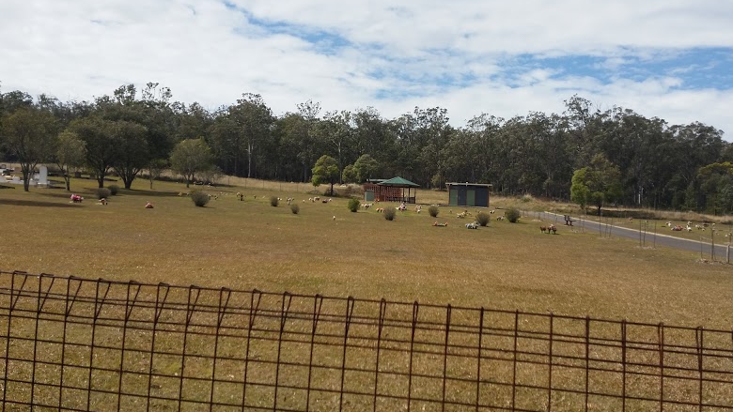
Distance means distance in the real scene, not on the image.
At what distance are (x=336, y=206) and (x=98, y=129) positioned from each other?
28.2 m

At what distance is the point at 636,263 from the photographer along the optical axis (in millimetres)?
24477

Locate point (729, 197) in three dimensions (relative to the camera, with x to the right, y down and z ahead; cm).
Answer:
(4495, -102, 7549)

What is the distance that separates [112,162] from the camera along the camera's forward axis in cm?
7157

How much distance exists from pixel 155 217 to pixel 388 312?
26.8 meters

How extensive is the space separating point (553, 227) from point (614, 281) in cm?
2338

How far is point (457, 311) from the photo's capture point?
42.1ft

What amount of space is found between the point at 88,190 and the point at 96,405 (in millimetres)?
60821

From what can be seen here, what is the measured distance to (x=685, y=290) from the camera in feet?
57.1

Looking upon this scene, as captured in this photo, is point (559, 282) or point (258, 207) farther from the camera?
point (258, 207)

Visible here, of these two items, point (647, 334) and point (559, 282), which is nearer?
point (647, 334)

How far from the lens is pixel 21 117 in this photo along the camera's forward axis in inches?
2157

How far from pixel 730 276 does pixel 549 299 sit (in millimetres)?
10241

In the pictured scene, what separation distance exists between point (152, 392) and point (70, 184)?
2806 inches

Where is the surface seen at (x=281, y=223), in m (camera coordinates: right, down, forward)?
(-4.90, 1.03, 37.14)

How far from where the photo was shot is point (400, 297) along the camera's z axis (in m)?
14.5

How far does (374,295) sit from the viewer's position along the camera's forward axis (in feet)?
48.7

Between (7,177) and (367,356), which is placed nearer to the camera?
(367,356)

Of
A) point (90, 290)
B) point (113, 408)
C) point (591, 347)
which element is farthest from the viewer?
point (90, 290)

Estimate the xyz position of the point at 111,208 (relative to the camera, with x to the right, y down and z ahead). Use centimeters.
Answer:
(-1619, 16, 4134)

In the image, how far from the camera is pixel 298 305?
13054mm

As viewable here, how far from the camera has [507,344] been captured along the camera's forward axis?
10.0m

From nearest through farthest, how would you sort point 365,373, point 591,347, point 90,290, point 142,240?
point 365,373 → point 591,347 → point 90,290 → point 142,240
